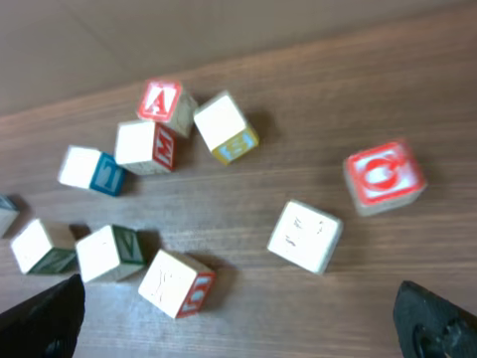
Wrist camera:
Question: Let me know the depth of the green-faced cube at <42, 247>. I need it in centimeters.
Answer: Roughly 22.9cm.

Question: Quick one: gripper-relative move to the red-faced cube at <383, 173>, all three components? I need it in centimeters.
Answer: Should be 7.6cm right, 0.2cm up and 8.6cm forward.

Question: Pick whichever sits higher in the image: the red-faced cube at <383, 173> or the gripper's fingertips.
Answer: The red-faced cube at <383, 173> is higher in the image.

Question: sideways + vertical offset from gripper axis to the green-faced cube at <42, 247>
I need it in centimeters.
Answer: The gripper should go 14.2cm left and 6.9cm down.

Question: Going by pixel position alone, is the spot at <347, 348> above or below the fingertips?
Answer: The spot at <347, 348> appears below the fingertips in the picture.

